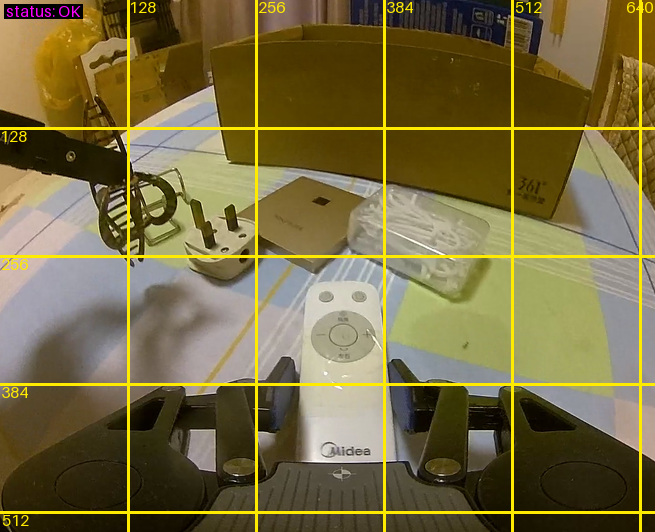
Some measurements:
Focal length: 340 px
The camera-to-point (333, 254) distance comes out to 23.5 centimeters.
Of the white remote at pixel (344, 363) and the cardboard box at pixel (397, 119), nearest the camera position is the white remote.
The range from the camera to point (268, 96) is 28.6 centimeters.
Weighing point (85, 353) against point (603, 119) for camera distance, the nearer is point (85, 353).
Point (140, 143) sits 43.0 centimeters from the camera.
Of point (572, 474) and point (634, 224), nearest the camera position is point (572, 474).
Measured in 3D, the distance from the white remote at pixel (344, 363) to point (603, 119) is 72.5 centimeters.
